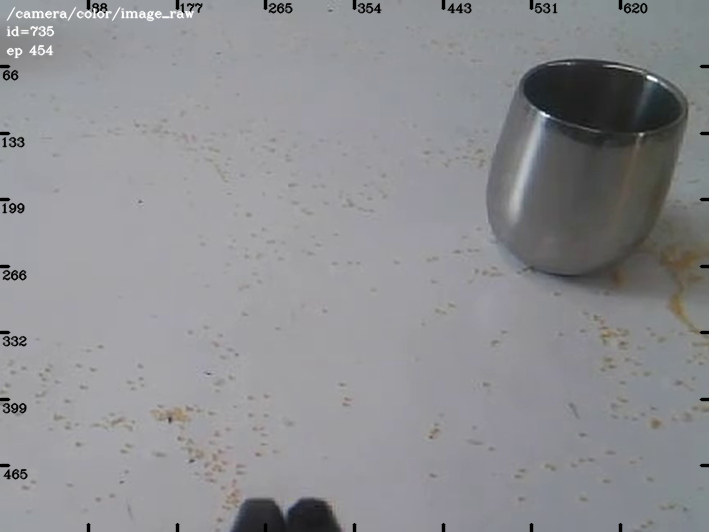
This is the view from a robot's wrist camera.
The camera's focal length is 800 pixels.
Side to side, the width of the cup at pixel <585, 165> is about 0.073 metres.
